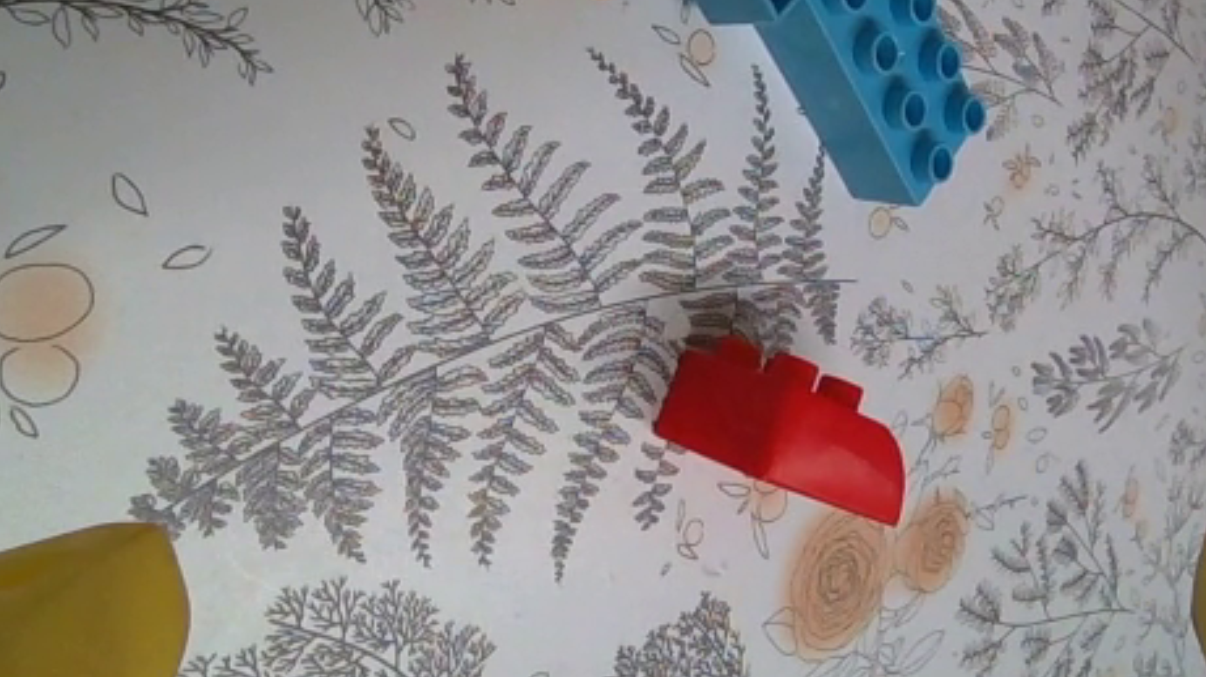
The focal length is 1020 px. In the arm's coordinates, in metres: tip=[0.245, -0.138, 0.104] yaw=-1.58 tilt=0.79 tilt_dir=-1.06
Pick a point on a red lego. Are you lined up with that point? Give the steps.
Red lego: at (778, 432)
Spot straight below the gripper: (306, 372)
Offset right in the image ≈ 0.076 m
Offset up in the image ≈ -0.020 m
Image right, in the arm's axes = (cos(yaw), sin(yaw)) = (cos(-1.58), sin(-1.58)) = (-0.009, -1.000)
Image up, in the arm's axes = (-sin(yaw), cos(yaw)) = (1.000, -0.009)
Move = offset right × image right + offset up × image up = 0.076 × (-0.009, -1.000) + (-0.020) × (1.000, -0.009) = (-0.021, -0.076) m
New position = tip + move = (0.245, -0.138) + (-0.021, -0.076) = (0.224, -0.214) m
Length of the move = √((-0.021)² + (-0.076)²) = 0.079 m
Lined up (within 0.02 m)? 0.079 ≥ 0.02, so no
